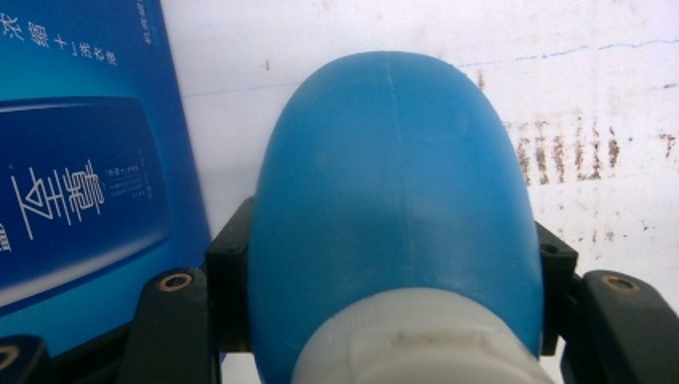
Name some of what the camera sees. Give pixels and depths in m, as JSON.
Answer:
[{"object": "blue plastic bottle", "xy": [393, 160], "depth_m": 0.074}, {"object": "box", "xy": [79, 175], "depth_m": 0.119}]

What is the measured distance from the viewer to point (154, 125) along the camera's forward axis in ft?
0.57

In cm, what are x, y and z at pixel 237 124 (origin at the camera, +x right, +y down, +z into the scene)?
(-6.2, -4.2, 21.1)

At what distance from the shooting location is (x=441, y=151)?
0.08 metres

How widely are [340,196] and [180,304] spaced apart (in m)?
0.04

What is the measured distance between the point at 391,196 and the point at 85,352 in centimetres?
6.5

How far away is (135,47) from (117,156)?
0.195ft

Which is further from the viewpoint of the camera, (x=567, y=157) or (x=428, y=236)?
(x=567, y=157)

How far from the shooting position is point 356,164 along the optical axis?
74 mm

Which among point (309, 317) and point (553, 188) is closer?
point (309, 317)

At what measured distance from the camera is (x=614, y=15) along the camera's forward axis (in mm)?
198

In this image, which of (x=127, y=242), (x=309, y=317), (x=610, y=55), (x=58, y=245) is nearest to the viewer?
(x=309, y=317)

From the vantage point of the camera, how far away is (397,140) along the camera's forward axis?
0.249 feet

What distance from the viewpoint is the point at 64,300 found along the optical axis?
0.352 feet

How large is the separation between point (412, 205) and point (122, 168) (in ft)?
0.42

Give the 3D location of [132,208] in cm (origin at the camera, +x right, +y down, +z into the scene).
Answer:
(-8.7, 0.7, 14.5)

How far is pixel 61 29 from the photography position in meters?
0.12

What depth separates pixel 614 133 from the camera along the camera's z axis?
0.21 m
